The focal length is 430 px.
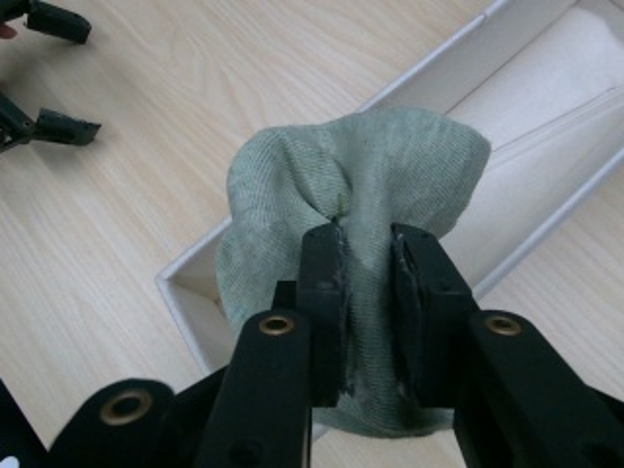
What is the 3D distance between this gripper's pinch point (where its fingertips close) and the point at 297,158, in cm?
3.5

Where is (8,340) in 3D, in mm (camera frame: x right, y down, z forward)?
(-207, 73, 297)

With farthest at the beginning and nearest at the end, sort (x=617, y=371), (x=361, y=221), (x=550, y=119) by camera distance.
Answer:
(x=550, y=119) > (x=617, y=371) > (x=361, y=221)

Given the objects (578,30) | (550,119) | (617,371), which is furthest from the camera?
(578,30)

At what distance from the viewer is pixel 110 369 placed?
288mm

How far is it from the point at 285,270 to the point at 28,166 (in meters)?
0.31

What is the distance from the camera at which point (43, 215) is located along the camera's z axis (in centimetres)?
32.0

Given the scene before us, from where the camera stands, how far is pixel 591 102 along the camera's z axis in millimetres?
305

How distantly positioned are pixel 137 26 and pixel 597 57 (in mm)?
375

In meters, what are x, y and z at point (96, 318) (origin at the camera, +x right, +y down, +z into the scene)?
(-0.148, 0.059, 0.297)

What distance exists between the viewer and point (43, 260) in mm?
311

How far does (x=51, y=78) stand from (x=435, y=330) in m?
0.40

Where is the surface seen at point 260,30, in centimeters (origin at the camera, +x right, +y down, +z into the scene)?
(-4.3, -17.1, 35.6)

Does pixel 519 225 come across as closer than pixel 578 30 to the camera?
Yes

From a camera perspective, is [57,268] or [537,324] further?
[57,268]

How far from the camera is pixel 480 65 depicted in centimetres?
28.4

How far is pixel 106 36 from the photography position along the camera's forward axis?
0.37 meters

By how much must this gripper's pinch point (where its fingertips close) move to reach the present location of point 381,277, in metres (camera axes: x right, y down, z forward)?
(0.002, 0.004, -0.016)

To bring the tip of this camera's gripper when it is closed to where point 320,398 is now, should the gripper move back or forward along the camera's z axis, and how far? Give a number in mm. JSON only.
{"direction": "back", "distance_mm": 34}

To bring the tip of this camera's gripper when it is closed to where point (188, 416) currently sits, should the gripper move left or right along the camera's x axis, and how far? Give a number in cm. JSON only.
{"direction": "left", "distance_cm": 3.2}

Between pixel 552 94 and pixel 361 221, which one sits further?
pixel 552 94

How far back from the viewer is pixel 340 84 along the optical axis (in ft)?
1.11

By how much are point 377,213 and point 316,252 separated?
21mm

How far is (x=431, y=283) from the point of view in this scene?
77mm

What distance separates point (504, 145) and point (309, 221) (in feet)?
0.78

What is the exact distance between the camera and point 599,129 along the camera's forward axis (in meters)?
0.30

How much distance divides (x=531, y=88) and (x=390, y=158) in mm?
262
